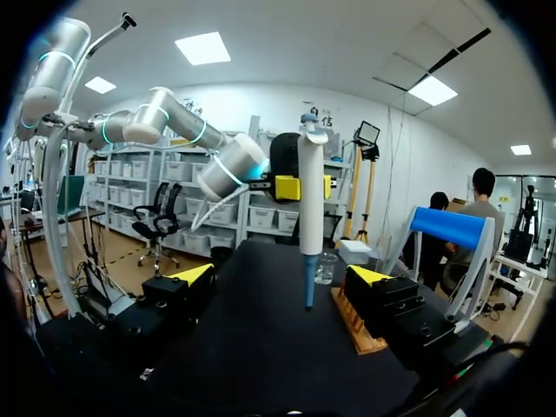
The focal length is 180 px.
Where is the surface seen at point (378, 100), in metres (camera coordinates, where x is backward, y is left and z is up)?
(-2.305, -1.550, 1.660)

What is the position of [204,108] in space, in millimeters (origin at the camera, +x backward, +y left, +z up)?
(-2431, 1217, 1509)

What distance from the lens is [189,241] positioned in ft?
6.576

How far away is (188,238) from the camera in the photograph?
1996 millimetres

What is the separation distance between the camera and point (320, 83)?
2.252m

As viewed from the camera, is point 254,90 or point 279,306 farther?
point 254,90

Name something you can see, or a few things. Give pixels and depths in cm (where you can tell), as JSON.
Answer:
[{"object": "pipette", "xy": [309, 201], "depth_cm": 17.4}, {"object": "beaker", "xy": [325, 268]}]

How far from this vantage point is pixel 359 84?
2.031 metres

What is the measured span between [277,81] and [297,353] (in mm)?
2969

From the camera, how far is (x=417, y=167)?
2457 millimetres

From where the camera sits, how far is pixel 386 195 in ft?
8.128

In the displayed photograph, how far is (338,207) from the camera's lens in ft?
7.546

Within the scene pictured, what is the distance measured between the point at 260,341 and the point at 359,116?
2.928 meters

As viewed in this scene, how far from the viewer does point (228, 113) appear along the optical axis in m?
2.438

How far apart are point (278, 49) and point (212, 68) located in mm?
1032

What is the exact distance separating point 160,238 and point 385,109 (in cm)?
387.3

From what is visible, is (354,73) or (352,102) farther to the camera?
(352,102)

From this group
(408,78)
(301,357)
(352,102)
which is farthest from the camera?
(352,102)
